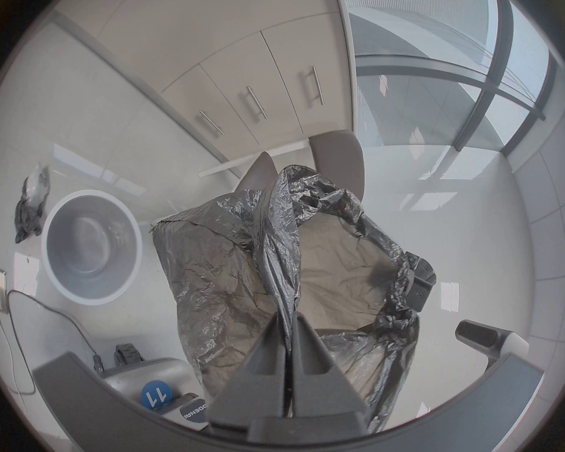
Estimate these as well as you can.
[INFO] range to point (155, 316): 49 cm
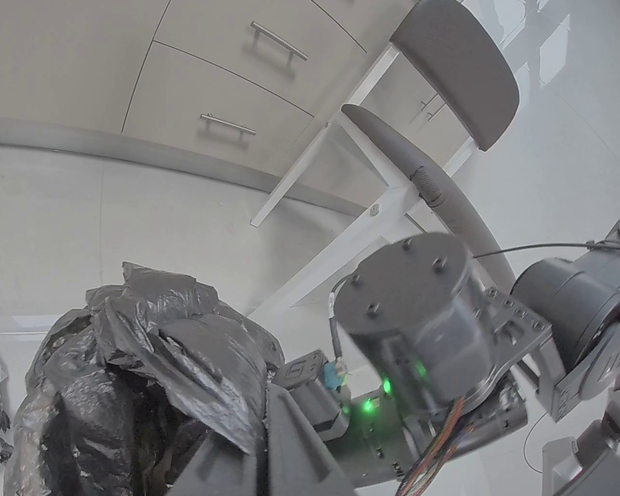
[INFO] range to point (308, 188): 96 cm
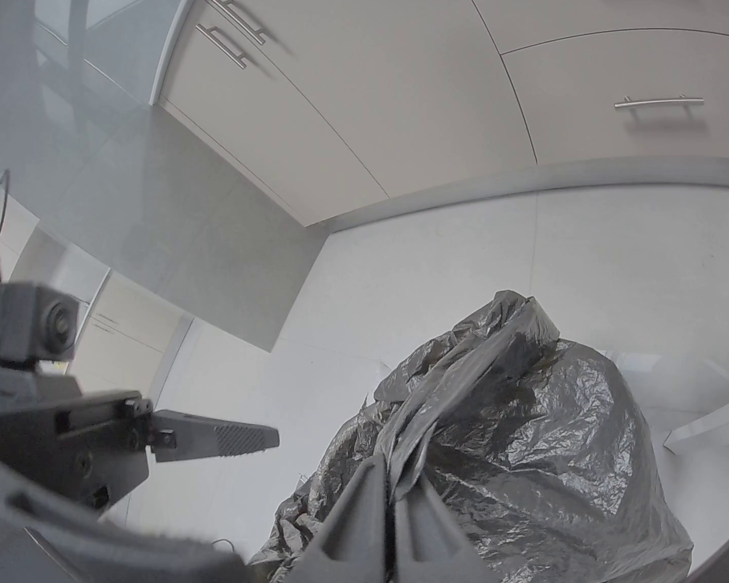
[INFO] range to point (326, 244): 105 cm
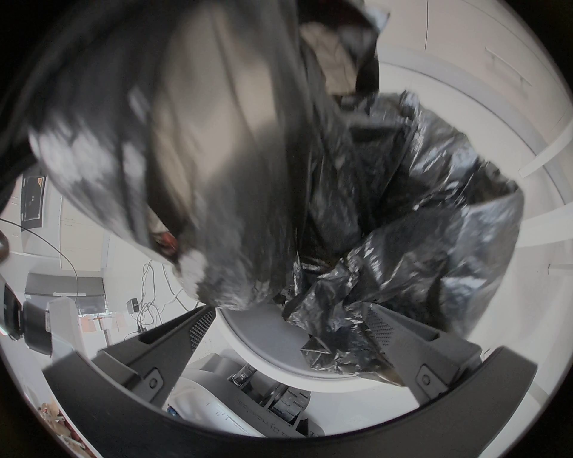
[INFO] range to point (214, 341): 41 cm
